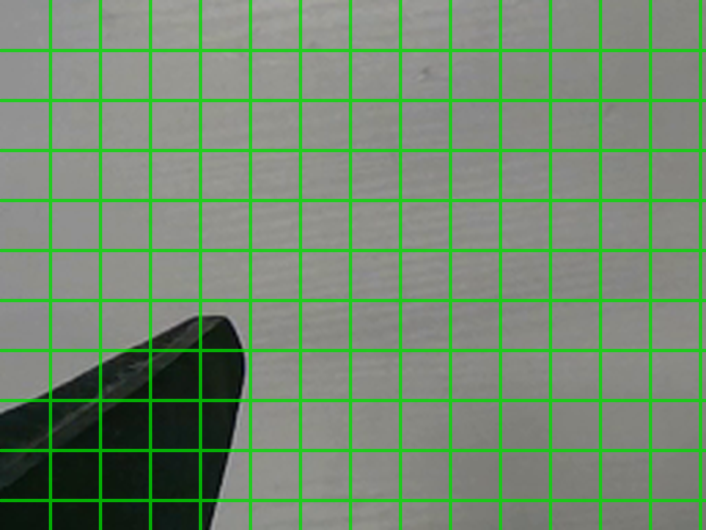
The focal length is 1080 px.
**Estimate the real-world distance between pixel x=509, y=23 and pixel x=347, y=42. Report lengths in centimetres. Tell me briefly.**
Straight line: 3.9cm.

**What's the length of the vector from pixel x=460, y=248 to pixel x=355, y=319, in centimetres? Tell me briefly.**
roughly 3.0cm

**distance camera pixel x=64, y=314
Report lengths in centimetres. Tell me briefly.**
Maybe 27.4cm.

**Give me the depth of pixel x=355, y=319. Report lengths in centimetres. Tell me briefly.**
Approximately 26.3cm.

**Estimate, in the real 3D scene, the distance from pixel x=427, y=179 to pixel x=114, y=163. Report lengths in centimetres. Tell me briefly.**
Best guess: 7.5cm.

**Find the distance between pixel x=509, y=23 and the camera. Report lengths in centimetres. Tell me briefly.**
Approximately 25.0cm.

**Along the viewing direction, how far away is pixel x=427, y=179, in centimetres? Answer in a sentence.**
Pixel x=427, y=179 sits about 25.7cm away.

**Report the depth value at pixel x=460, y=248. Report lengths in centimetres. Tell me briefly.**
About 25.7cm.

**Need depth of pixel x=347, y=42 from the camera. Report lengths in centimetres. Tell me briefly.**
Somewhere near 25.6cm.

